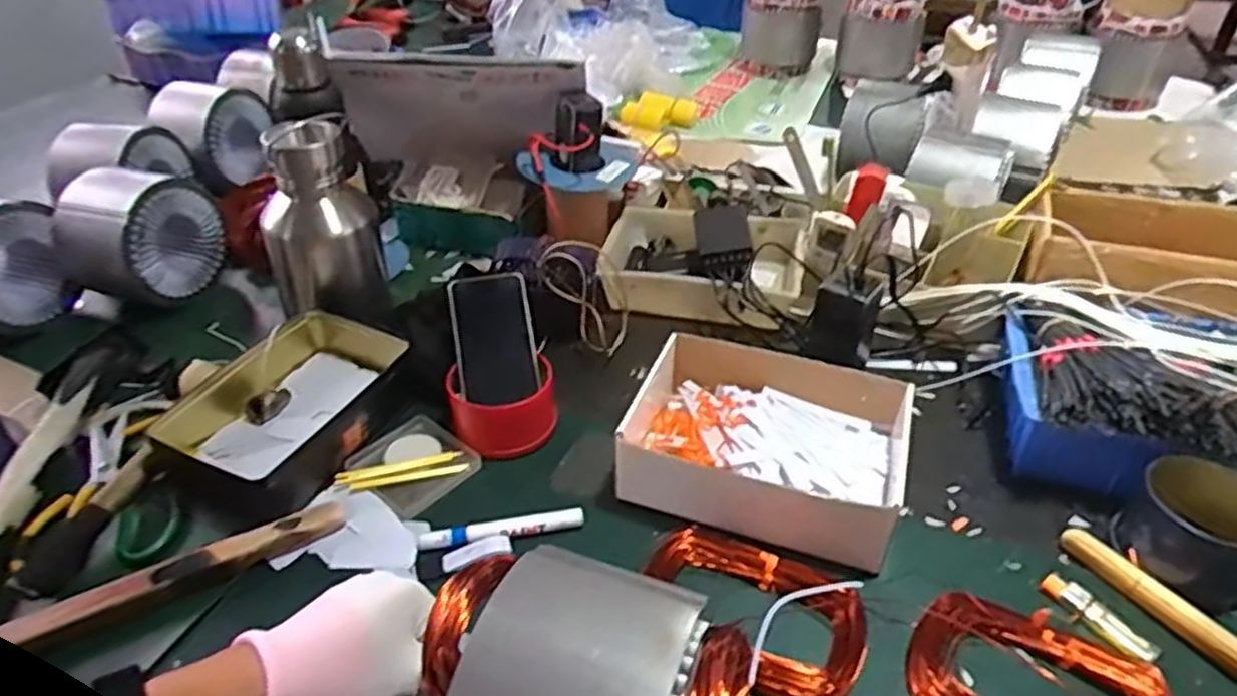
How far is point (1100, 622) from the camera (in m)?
0.592
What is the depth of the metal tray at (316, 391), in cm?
76.4
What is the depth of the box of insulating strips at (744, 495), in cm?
71.5
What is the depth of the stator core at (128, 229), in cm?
93.5
